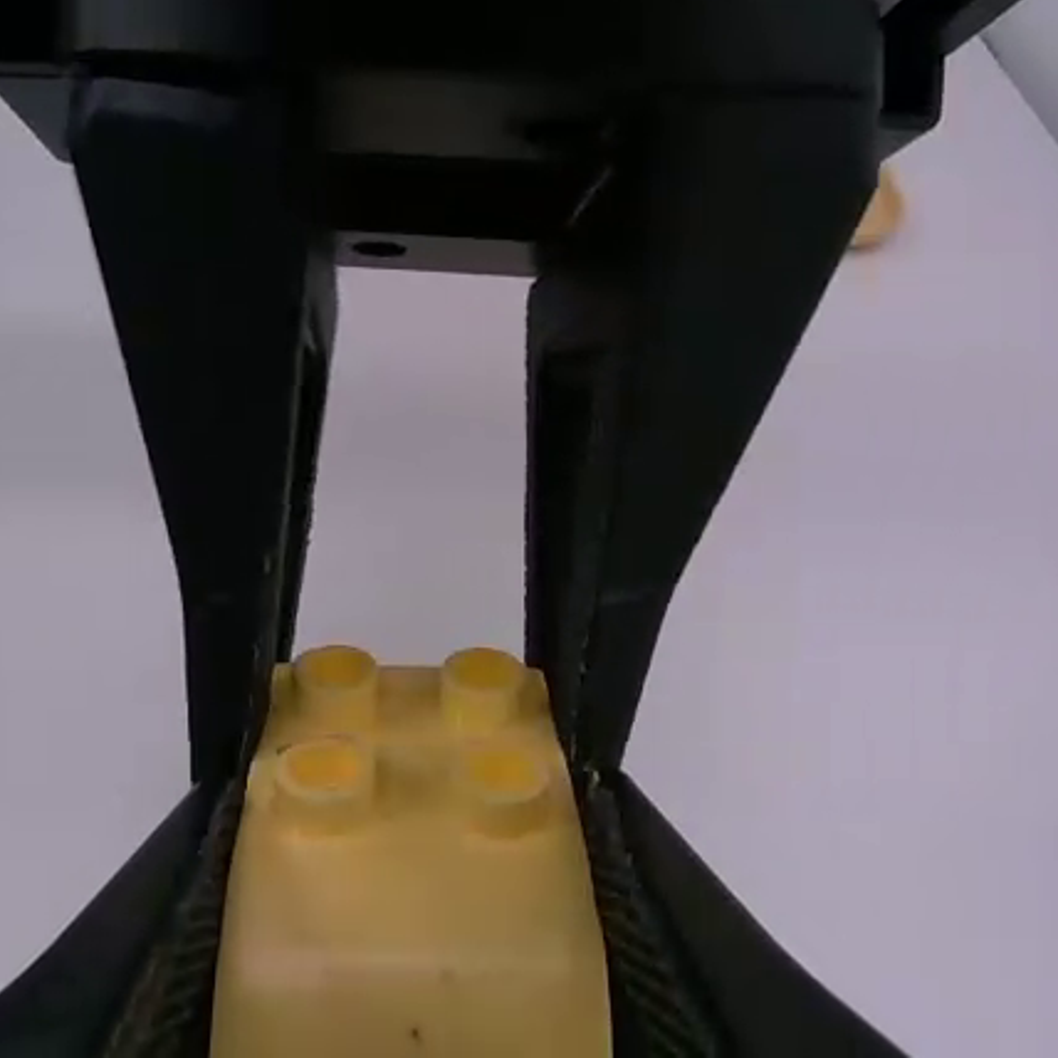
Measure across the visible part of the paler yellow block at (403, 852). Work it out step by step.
True span ≈ 3.1 cm
Opposite edges: (236, 852), (584, 852)
Apparent span = 584 - 236 = 348 px
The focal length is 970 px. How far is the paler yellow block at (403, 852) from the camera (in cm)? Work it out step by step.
Distance from the camera = focal length * true span / apparent span = 970 * 3.1 / 348 = 8.6 cm
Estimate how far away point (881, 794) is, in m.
0.329
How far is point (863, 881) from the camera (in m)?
0.312
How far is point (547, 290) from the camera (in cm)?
13.6
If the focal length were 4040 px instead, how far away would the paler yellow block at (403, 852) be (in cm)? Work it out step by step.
Distance from the camera = focal length * true span / apparent span = 4040 * 3.1 / 348 = 36.0 cm
